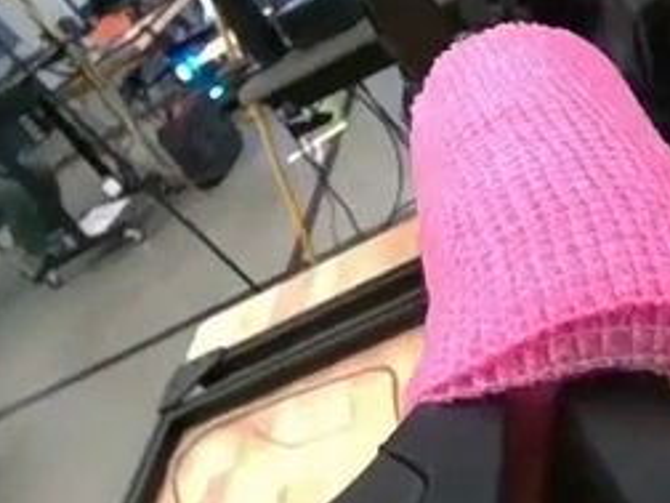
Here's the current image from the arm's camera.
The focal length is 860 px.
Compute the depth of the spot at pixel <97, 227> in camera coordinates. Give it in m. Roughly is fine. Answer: 4.7 meters
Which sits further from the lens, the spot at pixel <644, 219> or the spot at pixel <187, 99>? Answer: the spot at pixel <187, 99>
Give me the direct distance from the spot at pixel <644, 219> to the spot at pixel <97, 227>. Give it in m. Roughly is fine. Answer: 4.8 meters
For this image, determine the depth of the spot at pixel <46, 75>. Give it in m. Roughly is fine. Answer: 4.3 meters
